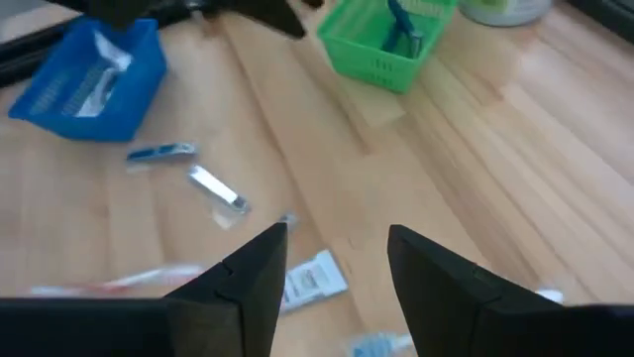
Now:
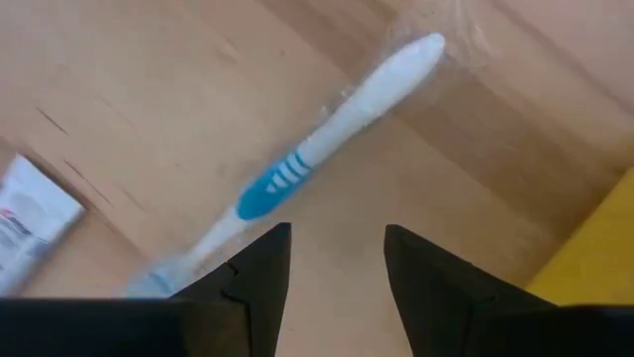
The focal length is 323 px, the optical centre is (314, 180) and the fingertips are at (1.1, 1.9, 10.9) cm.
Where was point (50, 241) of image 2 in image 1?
[325, 295]
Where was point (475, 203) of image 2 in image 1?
out of view
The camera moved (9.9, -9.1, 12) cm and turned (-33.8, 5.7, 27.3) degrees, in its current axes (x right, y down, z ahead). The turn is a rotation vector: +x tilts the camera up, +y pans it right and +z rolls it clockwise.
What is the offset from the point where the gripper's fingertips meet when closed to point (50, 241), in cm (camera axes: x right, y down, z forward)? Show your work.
Match in image 1: (325, 295)
Lens distortion: small
With the camera's turn undone = (325, 295) rotated by (33.8, -5.7, -27.3) degrees = (298, 95)
Parallax in x = 298 - 50 = 248 px
Pixels from centre = 298 - 314 = -16 px
Depth = (focal length * move right - pixels from centre * move ahead) / parallax = (323 * 9.9 - (-16) * 12) / 248 = (3197.7 - (-192)) / 248 = 3389.7 / 248 = 13.7 cm
Right of the camera: about -11.4 cm
Down from the camera: about 2.6 cm
Offset = (right, down, depth) - fingertips = (-11.4, 2.6, 13.7) - (1.1, 1.9, 10.9) = (-12.5, 0.7, 2.8) cm
Between the fingers? no
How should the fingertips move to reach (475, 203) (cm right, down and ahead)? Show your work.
Match in image 1: out of view, so can't triangulate
Estimated depth: about 11.9 cm
Right of the camera = (x - centre x) * depth / focal length = (475 - 314) * 11.9 / 323 = 5.9 cm
Down from the camera = (y - centre y) * depth / focal length = (203 - 180) * 11.9 / 323 = 0.8 cm
Offset = (right, down, depth) - fingertips = (5.9, 0.8, 11.9) - (1.1, 1.9, 10.9) = (4.8, -1.1, 1.0) cm
Between the fingers? maybe
